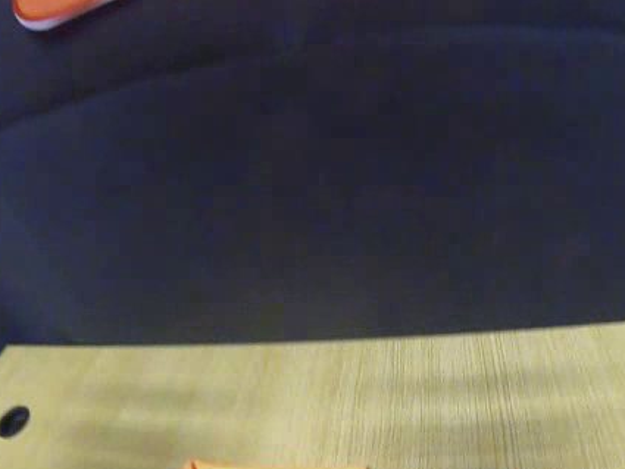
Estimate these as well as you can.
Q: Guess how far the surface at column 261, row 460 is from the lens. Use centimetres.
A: The depth is 33.5 centimetres.
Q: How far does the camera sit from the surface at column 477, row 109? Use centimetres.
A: The surface at column 477, row 109 sits about 26.8 centimetres away.
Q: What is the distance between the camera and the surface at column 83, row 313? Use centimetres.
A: 49.2 centimetres or so.
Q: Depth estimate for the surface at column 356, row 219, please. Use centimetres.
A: Somewhere near 34.4 centimetres.
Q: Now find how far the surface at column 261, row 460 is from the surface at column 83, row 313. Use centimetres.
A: It comes to 29.3 centimetres.
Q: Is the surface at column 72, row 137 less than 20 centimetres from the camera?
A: No.
